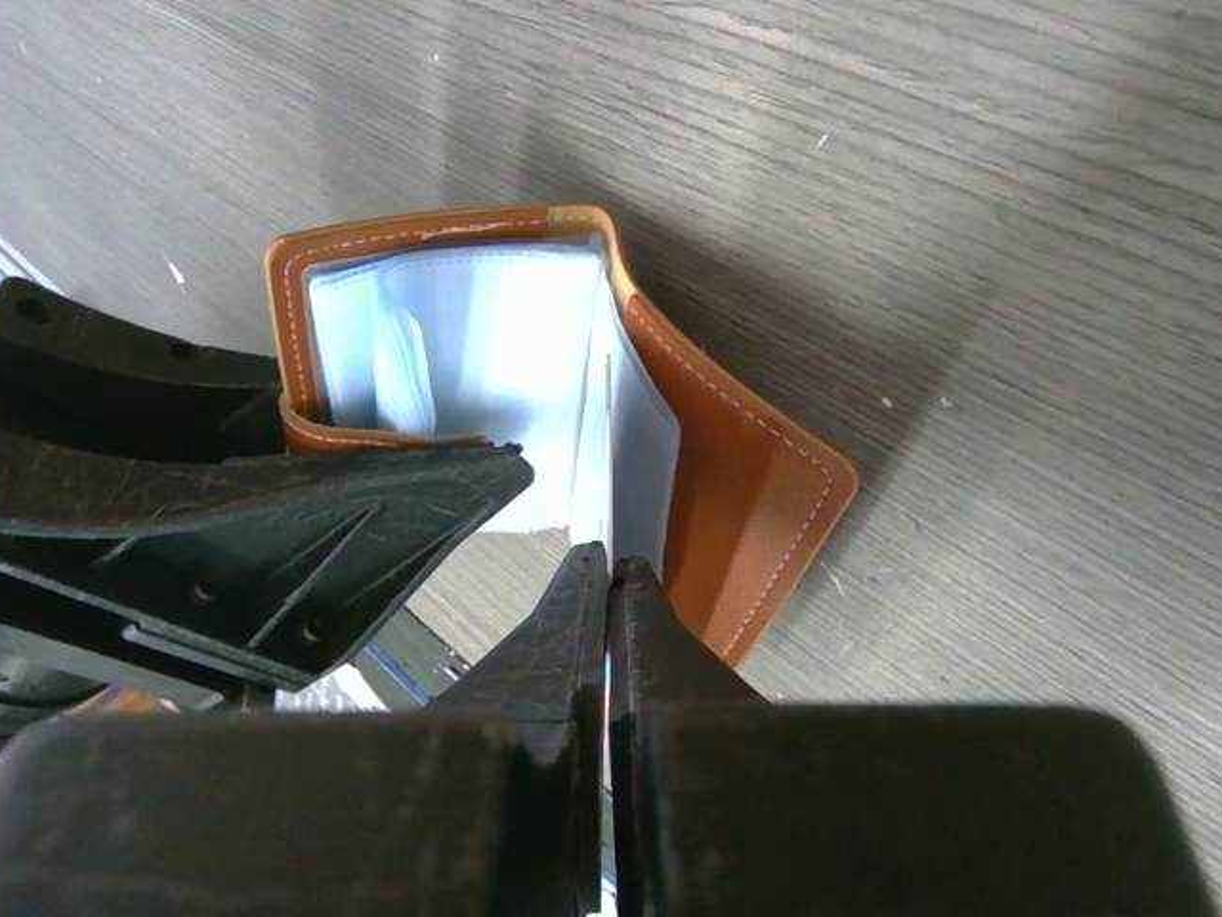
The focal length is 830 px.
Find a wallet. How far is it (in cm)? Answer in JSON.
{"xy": [472, 329], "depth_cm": 18.0}
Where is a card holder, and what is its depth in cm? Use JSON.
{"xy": [764, 486], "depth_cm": 15.8}
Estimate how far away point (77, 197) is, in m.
0.421
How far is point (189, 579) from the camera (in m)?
0.186
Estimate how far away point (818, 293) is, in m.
0.162
